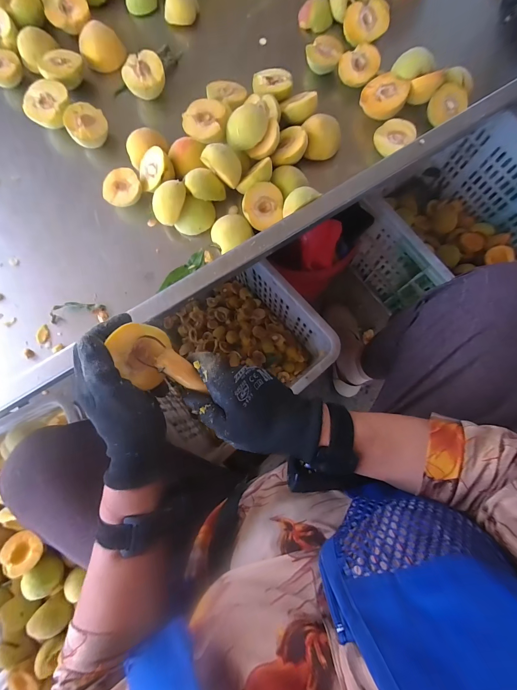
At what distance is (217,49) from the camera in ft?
1.63

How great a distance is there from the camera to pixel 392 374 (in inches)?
16.65

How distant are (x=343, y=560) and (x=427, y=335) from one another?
282 millimetres

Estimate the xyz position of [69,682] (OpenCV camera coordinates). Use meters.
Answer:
(-0.144, 0.257, 0.226)

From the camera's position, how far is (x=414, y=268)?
0.61 meters

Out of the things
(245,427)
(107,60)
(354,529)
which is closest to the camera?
(354,529)

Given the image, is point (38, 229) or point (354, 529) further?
point (38, 229)

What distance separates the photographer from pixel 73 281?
0.42 m

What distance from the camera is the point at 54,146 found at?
0.48 metres

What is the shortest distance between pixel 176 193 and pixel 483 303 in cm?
39.4

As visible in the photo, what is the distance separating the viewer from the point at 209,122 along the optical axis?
406mm

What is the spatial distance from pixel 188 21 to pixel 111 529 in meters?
0.75

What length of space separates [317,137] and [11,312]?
498mm

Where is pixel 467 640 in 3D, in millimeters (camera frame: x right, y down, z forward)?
(105, 147, 148)

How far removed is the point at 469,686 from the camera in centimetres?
13.2

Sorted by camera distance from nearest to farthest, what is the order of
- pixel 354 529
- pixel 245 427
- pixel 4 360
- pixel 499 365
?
pixel 354 529 → pixel 245 427 → pixel 499 365 → pixel 4 360

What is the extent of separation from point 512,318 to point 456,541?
232mm

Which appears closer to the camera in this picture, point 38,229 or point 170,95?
point 38,229

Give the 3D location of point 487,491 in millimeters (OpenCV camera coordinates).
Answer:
(187, 120, 243)

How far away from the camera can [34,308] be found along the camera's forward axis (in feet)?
1.36

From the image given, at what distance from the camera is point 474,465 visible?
247 mm

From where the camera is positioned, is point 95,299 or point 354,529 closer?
point 354,529

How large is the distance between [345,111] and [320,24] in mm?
153
